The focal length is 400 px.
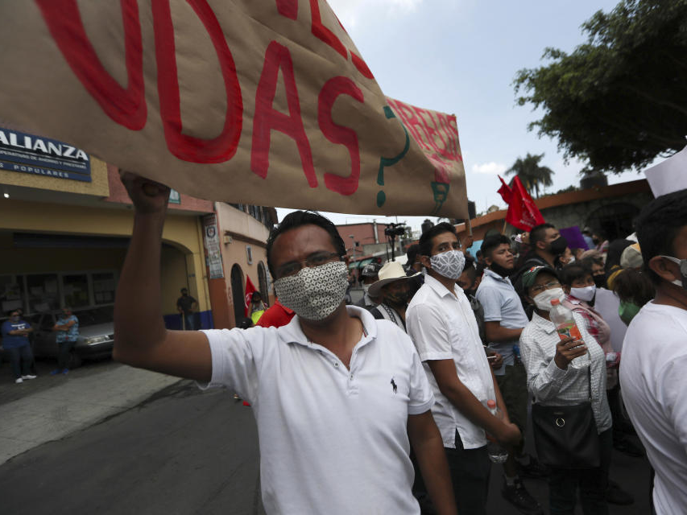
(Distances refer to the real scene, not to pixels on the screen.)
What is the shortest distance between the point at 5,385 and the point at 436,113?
11120 millimetres

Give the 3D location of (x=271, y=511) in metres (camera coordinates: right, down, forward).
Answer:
(-0.22, 0.79, 1.24)

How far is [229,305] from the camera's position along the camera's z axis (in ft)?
44.7

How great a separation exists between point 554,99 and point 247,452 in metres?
13.2

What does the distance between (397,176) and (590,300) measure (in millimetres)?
2977

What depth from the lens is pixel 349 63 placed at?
1587 mm

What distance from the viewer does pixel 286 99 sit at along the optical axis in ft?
4.44

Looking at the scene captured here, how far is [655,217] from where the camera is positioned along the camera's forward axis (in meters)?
1.38

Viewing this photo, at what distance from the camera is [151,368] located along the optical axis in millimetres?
1110

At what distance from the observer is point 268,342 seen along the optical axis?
1365mm

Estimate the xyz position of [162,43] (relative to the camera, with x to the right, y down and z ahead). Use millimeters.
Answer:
(-465, -550, 1040)

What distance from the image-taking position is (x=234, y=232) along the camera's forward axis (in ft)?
49.1

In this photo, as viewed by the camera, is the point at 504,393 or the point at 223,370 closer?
the point at 223,370

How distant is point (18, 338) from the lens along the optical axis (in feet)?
29.8

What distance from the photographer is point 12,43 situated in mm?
766

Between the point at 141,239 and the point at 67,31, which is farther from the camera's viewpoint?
the point at 141,239

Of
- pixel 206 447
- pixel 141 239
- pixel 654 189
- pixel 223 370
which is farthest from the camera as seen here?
pixel 206 447

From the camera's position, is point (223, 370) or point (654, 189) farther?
point (654, 189)

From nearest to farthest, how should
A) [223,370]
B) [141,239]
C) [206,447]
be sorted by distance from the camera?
1. [141,239]
2. [223,370]
3. [206,447]

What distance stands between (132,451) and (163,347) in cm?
471

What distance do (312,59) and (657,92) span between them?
1402cm

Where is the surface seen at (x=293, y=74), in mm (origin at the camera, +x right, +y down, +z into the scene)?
(-172, -638, 1391)

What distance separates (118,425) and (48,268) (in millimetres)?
8990
